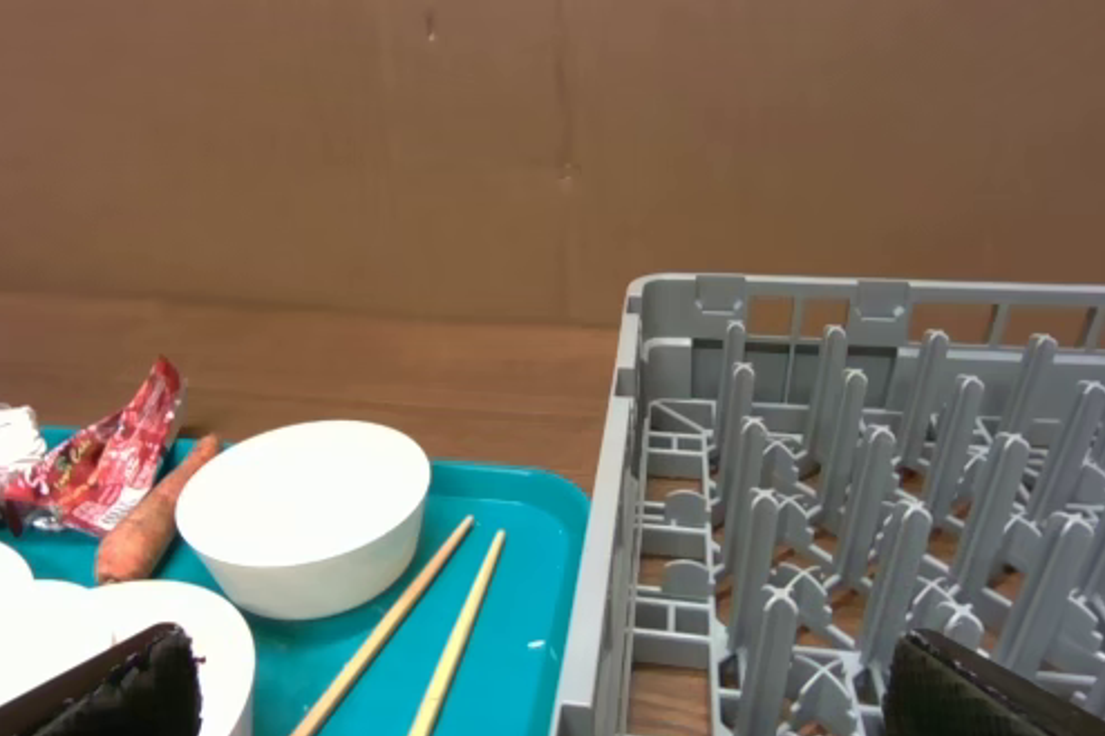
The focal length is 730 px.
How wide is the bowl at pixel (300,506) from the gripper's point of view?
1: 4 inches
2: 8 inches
1
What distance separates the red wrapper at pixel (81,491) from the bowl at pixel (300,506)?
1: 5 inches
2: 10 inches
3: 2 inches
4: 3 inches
1
